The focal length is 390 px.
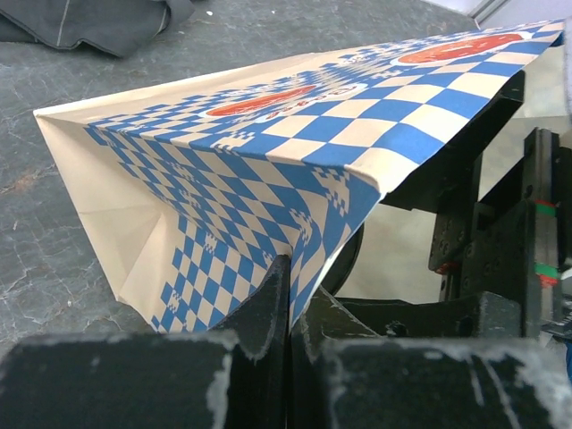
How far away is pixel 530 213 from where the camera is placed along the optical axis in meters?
0.125

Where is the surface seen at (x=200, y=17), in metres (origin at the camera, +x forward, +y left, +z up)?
(0.459, 0.101, 0.234)

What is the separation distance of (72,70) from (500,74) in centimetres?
37.8

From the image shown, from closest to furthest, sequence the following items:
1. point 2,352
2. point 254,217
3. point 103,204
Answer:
point 254,217 → point 103,204 → point 2,352

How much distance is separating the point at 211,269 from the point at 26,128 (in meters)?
0.250

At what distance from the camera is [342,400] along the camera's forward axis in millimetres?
30

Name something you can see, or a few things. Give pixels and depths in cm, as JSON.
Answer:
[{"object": "blue-checkered paper bag", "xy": [286, 152], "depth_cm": 9.8}]

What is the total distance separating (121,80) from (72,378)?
0.404 m

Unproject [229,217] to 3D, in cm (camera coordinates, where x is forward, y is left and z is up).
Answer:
(15.0, 2.2, -0.1)

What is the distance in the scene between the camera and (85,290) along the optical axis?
301 mm

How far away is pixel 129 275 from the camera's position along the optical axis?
24.8 centimetres

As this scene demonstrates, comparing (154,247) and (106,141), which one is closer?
(106,141)

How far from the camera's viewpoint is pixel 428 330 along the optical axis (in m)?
0.132

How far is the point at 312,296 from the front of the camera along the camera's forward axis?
97mm

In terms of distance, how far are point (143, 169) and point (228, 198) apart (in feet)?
0.195

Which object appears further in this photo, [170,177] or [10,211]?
[10,211]

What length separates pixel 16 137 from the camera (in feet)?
1.046

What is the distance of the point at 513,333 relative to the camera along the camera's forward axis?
4.30 inches
